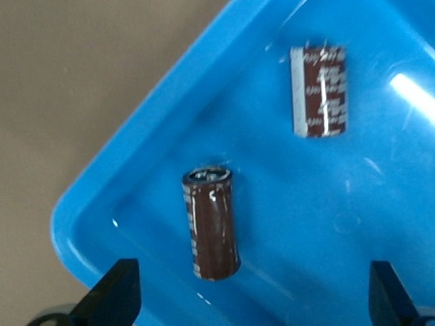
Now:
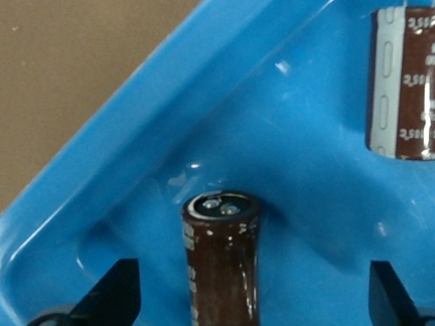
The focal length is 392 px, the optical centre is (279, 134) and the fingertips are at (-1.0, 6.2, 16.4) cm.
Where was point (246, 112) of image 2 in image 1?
[219, 114]
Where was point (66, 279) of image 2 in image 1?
[108, 233]
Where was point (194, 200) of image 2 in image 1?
[190, 174]
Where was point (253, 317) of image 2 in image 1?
[231, 244]
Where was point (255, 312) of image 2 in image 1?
[232, 242]
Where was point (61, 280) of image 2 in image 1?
[105, 233]
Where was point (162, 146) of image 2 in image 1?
[167, 140]
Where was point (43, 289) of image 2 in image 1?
[94, 239]
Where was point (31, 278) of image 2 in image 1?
[86, 231]
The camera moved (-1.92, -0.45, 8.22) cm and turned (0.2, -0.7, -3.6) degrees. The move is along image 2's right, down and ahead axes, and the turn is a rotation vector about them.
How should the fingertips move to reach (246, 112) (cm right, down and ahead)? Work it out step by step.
Match in image 1: (219, 114)
Lens distortion: small
Corrected for the turn = (219, 114) rotated by (-0.2, 0.7, 3.6) degrees = (225, 112)
Parallax in x = 225 - 246 = -21 px
Pixels from centre = 225 - 279 = -54 px
Depth = (focal length × move right - pixels from centre × move ahead) / parallax = (392 × (-1.92) - (-54) × 8.22) / (-21) = (-752.64 - (-443.88)) / (-21) = -308.76 / (-21) = 14.7 cm
Right of the camera = (x - centre x) × depth / focal length = (246 - 279) × 14.7 / 392 = -1.2 cm
Down from the camera = (y - centre y) × depth / focal length = (112 - 134) × 14.7 / 392 = -0.8 cm
From the fingertips = (right, down, depth) - fingertips = (-1.2, -0.8, 14.7) - (-1.0, 6.2, 16.4) = (-0.2, -7.0, -1.7) cm
If I closed now, would that point be between the fingertips? no
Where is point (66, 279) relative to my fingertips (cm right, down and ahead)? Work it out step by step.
Match in image 1: (108, 233)
Lens distortion: small
Corrected for the turn = (108, 233) rotated by (-0.2, 0.7, 3.6) degrees = (108, 223)
Parallax in y = 223 - 279 = -56 px
Pixels from centre = 223 - 134 = 89 px
Depth = (focal length × move down - pixels from centre × move ahead) / parallax = (392 × (-0.45) - 89 × 8.22) / (-56) = (-176.4 - 731.58) / (-56) = -907.98 / (-56) = 16.2 cm
Right of the camera = (x - centre x) × depth / focal length = (66 - 279) × 16.2 / 392 = -8.8 cm
Down from the camera = (y - centre y) × depth / focal length = (279 - 134) × 16.2 / 392 = 6.0 cm
From the fingertips = (right, down, depth) - fingertips = (-8.8, 6.0, 16.2) - (-1.0, 6.2, 16.4) = (-7.8, -0.2, -0.2) cm
If I closed now, would that point be between the fingertips? no
